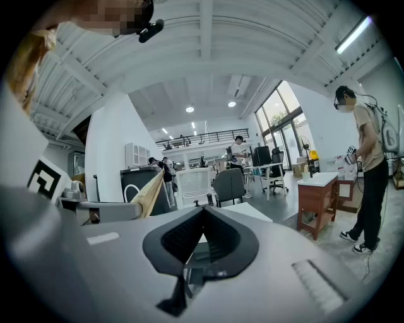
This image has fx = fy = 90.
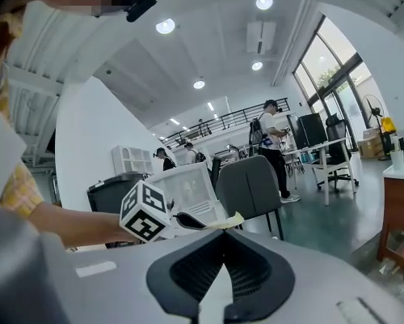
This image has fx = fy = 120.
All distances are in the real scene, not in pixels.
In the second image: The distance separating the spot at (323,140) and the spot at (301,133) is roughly 40 centimeters.
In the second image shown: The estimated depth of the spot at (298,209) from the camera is 118 centimeters.
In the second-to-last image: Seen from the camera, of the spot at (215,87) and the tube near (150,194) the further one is the spot at (215,87).
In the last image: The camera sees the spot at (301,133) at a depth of 128 centimeters.
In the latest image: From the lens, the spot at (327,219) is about 72 centimeters away.
